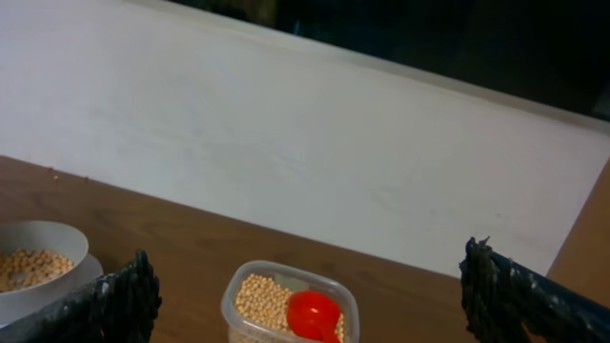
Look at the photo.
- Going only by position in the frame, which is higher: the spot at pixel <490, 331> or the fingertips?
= The fingertips
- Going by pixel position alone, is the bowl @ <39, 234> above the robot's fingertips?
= Yes
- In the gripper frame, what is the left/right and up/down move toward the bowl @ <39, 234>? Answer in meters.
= left: 0.309, down: 0.147
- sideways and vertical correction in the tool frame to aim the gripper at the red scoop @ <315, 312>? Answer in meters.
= right: 0.015, down: 0.245
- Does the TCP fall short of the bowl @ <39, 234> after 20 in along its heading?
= No
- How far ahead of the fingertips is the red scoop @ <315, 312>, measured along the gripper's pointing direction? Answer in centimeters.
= 19.9
